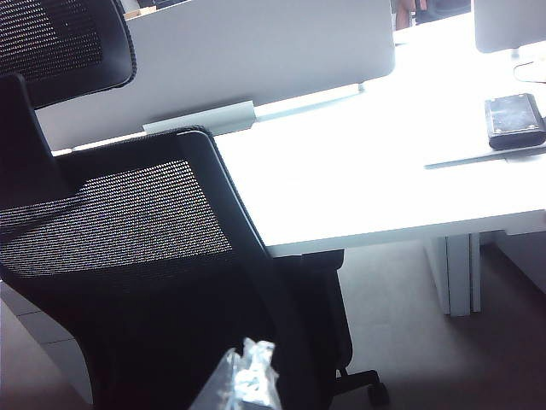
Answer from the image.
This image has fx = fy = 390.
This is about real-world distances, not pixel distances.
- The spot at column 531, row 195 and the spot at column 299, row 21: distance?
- That's roughly 74.9 centimeters.
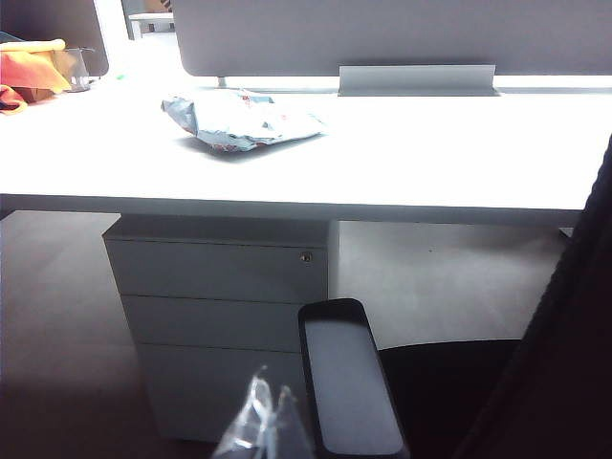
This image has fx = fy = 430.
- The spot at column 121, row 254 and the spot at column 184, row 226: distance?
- That's roughly 13.0 centimeters.
